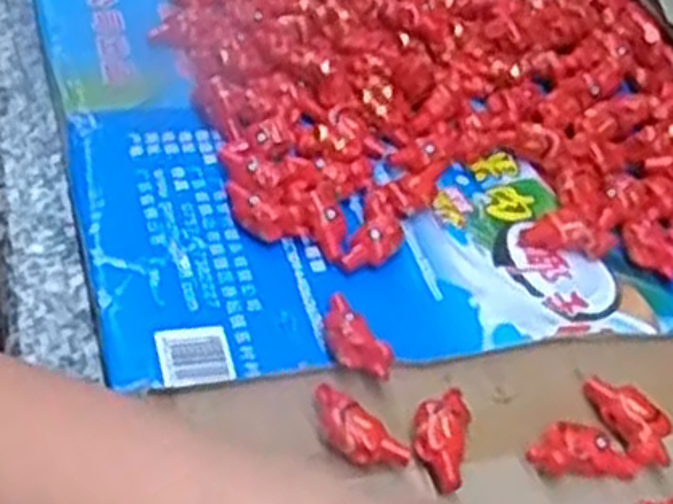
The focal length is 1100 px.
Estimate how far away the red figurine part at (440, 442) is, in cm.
38.5
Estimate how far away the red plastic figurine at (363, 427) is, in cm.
38.0
